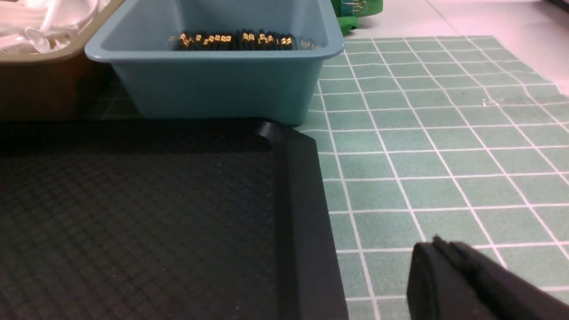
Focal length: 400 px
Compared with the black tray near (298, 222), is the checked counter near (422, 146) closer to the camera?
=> No
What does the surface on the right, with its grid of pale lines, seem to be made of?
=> It seems to be made of green ceramic tiles with pale grout between them.
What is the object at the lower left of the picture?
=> It is a flat black tray with a raised edge.
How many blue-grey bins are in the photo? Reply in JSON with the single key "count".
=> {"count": 1}
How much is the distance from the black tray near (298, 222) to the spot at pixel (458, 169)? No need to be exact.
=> About 172 millimeters
